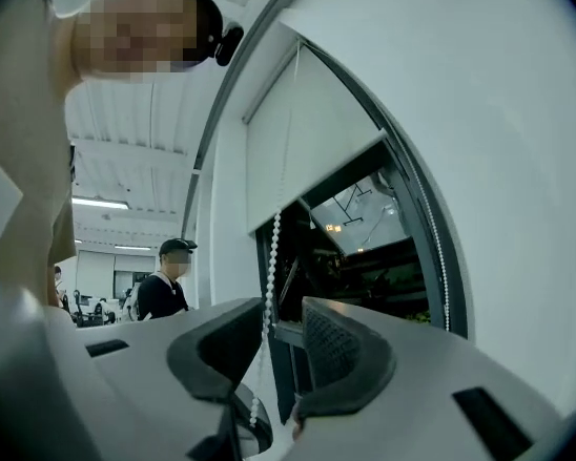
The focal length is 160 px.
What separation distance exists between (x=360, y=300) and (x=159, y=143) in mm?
2462

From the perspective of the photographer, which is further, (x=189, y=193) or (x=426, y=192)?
(x=189, y=193)

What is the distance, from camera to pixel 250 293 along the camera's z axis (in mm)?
743

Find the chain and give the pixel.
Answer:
(271, 270)

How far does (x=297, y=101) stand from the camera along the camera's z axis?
629mm

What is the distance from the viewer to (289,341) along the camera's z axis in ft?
2.082

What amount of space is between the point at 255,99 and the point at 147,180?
7.141 ft

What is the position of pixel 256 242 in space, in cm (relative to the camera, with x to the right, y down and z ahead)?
(-17.1, 6.5, 86.1)

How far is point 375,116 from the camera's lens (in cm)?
35.4

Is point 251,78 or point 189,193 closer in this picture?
point 251,78

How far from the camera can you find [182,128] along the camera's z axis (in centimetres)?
133.0

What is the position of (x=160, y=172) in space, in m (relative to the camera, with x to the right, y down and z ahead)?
(-1.870, -0.825, 1.835)

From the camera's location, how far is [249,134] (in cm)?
104.5

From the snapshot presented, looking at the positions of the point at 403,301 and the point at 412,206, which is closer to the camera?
the point at 412,206

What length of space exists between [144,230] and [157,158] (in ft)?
10.863

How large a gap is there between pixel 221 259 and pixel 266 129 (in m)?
0.784

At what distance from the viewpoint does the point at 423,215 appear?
30.5 centimetres

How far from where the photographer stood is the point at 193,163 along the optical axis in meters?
1.622
